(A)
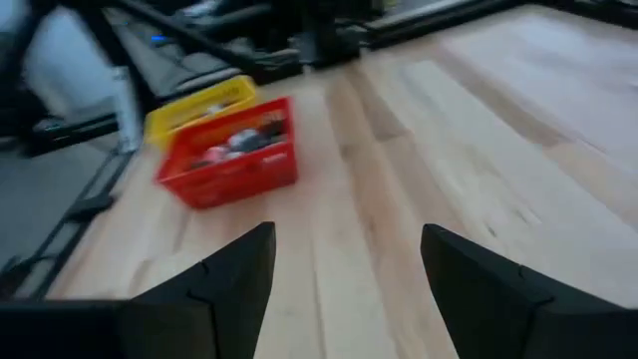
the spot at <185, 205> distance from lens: 37.8 cm
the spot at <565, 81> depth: 37.3 cm
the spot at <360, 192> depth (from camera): 31.9 cm
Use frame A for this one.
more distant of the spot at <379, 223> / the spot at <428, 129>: the spot at <428, 129>
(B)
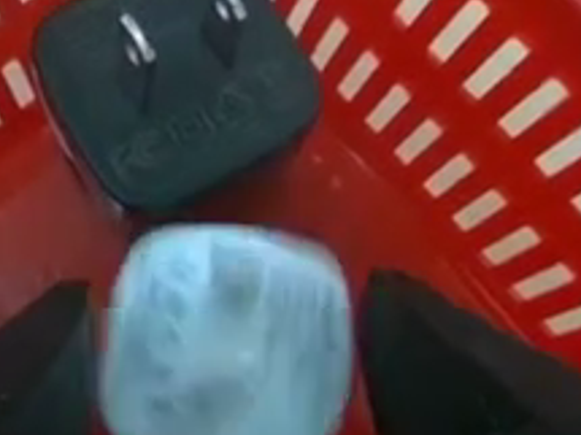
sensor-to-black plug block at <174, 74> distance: 11.4 cm
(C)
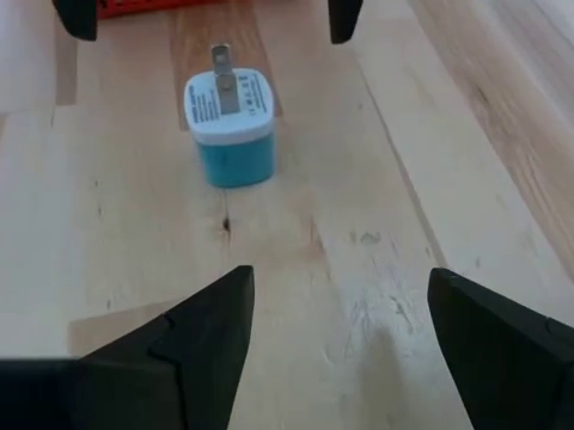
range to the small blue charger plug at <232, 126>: 13.0 cm
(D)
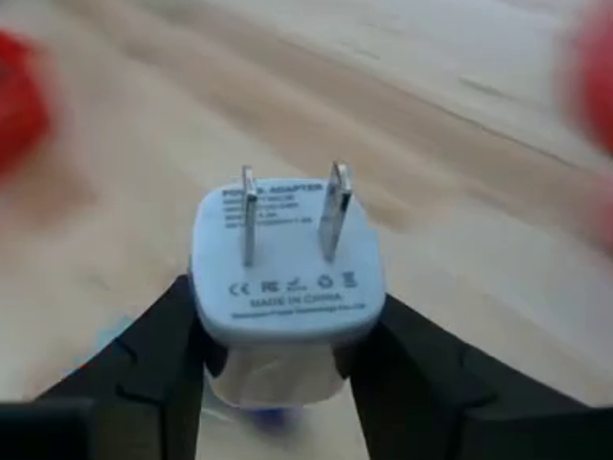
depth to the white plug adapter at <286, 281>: 7.8 cm
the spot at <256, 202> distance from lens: 8.7 cm
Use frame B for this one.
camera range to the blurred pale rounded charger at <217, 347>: 10.0 cm
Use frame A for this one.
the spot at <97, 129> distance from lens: 64.3 cm
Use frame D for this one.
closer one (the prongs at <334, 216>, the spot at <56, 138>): the prongs at <334, 216>
